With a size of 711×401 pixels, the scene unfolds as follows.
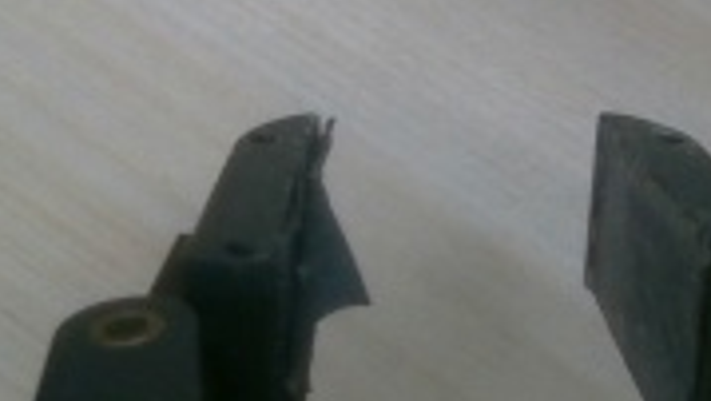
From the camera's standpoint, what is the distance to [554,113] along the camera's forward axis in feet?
0.48

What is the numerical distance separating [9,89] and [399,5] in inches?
2.66

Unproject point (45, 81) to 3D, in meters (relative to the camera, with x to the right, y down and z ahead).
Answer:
(-0.052, -0.020, 0.146)

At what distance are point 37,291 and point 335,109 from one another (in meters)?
0.06

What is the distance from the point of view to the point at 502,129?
0.14m

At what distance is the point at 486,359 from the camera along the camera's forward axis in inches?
5.51

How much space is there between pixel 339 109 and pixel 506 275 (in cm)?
3.9

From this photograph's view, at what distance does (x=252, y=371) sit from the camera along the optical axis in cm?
7.4

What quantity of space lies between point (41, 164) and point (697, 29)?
0.376 ft

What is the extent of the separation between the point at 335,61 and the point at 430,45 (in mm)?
17

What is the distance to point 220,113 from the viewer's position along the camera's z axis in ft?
0.48

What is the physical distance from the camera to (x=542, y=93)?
0.480 ft

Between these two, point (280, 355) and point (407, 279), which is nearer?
point (280, 355)

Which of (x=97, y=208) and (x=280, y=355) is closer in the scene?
(x=280, y=355)

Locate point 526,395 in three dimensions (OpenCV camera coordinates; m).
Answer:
(0.027, 0.031, 0.139)

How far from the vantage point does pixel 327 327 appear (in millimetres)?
140

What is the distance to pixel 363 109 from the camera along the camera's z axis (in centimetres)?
14.6

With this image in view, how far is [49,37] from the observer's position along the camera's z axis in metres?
0.15

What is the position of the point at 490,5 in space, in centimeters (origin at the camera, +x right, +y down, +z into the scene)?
(2.4, -3.4, 14.9)
